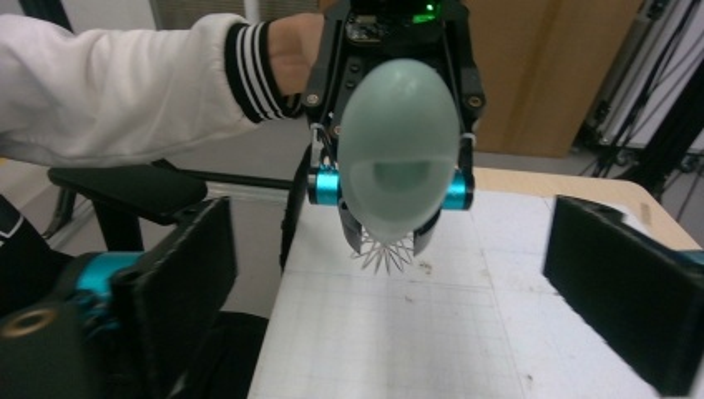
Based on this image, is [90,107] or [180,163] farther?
[180,163]

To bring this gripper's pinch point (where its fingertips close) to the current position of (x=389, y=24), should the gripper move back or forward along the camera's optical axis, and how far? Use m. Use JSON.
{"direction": "forward", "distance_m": 0.059}

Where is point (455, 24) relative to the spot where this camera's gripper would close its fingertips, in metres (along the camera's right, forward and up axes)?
(0.040, 0.057, 0.089)

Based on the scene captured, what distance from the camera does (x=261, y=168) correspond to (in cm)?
166.8

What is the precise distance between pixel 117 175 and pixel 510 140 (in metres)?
1.90

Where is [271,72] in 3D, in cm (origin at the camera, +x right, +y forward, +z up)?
(-6.6, 29.6, 10.4)

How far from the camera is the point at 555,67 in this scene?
1721mm

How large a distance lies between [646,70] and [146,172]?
2.24 metres

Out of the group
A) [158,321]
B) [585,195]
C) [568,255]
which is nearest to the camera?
[158,321]

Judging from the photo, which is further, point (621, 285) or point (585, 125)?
point (585, 125)

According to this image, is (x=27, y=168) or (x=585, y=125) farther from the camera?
(x=585, y=125)

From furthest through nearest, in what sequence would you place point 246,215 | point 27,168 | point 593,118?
point 593,118, point 27,168, point 246,215

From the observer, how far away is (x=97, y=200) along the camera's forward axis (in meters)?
0.50

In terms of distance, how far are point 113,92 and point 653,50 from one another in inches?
89.60

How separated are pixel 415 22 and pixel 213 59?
0.20 m

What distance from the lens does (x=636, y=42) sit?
1.77m

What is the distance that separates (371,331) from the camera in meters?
0.37

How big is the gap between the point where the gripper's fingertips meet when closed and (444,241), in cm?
39.0

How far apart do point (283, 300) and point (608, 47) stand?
6.485 feet

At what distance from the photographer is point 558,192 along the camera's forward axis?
61.0 centimetres

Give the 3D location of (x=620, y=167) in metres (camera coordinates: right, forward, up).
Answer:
(1.360, 1.816, 0.161)

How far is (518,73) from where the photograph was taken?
68.54 inches

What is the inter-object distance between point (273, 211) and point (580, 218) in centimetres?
141.5

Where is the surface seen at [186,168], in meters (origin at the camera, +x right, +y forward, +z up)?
(-0.750, 1.634, 0.136)

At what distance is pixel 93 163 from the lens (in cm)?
38.3

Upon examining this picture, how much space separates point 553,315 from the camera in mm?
400

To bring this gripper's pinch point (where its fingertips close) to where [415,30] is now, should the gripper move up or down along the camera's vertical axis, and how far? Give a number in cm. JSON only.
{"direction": "up", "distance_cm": 8.5}
